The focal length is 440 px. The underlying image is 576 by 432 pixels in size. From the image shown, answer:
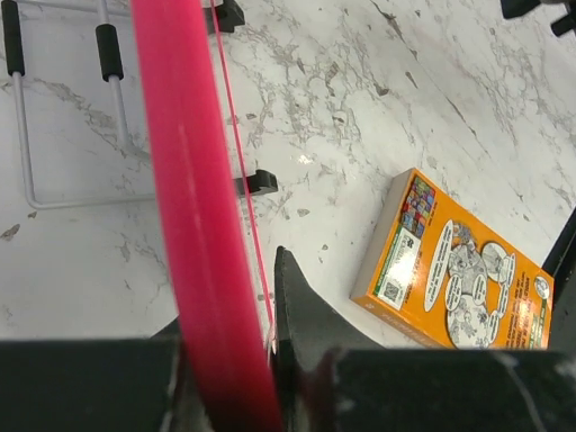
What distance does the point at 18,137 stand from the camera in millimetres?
278

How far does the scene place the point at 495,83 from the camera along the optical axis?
54.0 cm

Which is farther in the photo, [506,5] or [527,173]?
[527,173]

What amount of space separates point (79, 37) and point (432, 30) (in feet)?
1.27

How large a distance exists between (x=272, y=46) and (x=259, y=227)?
0.17m

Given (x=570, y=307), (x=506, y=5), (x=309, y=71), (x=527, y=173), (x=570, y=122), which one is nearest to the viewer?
(x=506, y=5)

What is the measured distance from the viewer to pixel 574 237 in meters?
0.53

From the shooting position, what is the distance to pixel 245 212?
0.34m

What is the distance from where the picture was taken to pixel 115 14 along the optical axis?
1.089 ft

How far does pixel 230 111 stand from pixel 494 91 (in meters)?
0.35

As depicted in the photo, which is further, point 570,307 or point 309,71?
point 570,307

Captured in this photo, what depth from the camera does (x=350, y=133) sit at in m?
0.41

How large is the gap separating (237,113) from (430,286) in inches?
8.45

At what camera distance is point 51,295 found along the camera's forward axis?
26.4cm

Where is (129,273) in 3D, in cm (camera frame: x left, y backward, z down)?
(10.5, -28.9, 3.8)

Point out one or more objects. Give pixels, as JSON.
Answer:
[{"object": "thin wire stand", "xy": [12, 38]}]

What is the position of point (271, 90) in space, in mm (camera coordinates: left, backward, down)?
(14, -382, -109)

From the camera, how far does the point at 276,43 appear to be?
0.40 meters
